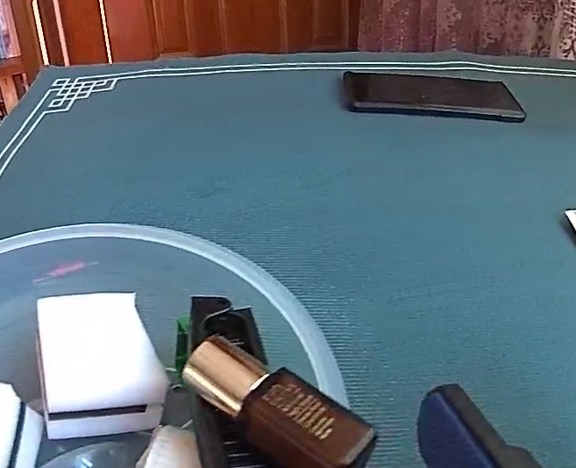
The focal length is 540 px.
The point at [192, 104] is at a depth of 47 cm.
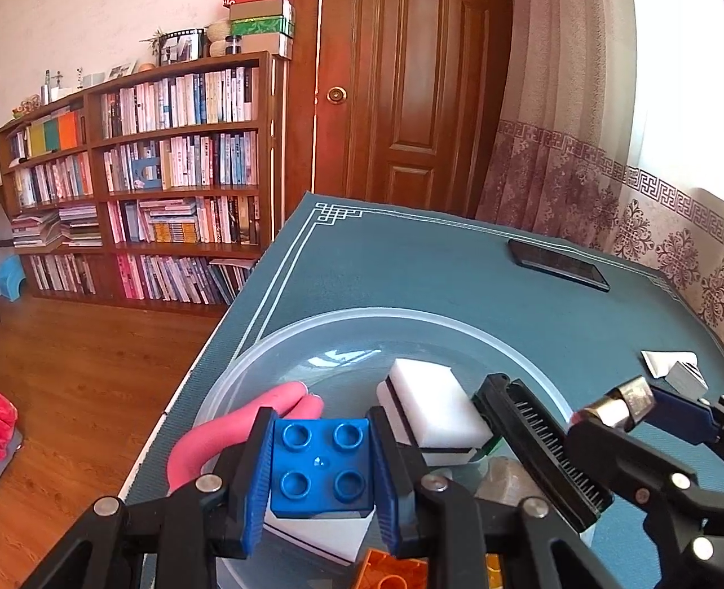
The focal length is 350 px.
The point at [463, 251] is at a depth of 45 cm.
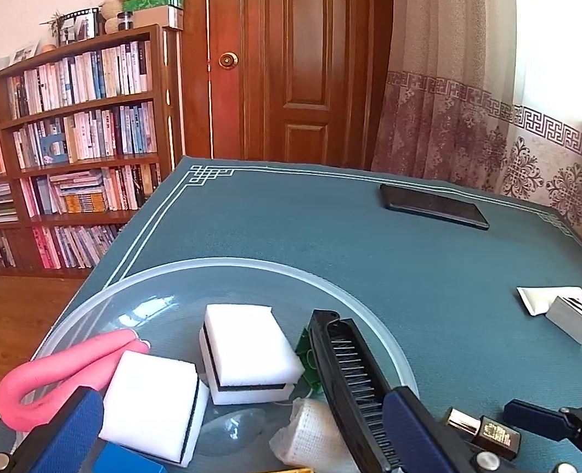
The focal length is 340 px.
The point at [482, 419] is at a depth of 16 cm.
